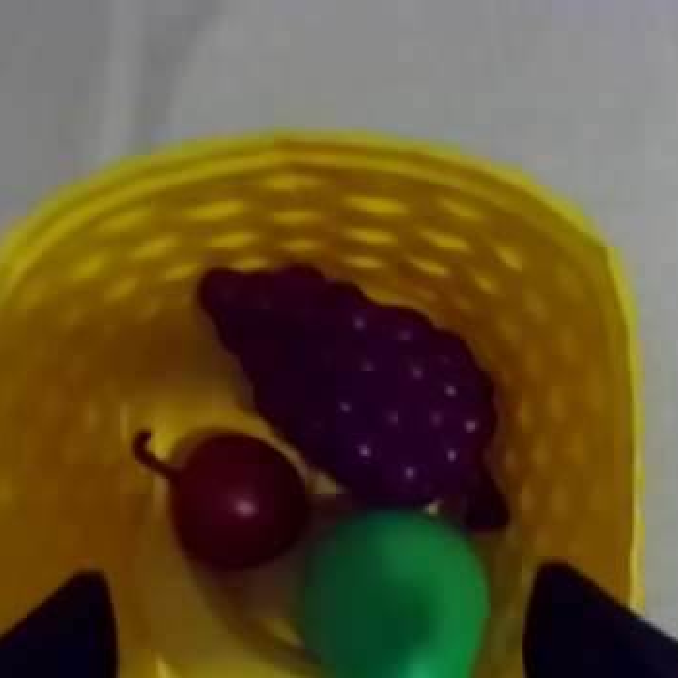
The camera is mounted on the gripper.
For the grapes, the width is 66 mm.
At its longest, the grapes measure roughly 130 mm.
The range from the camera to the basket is 223 mm.
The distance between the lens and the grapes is 257 mm.
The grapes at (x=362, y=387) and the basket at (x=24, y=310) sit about 116 mm from each other.
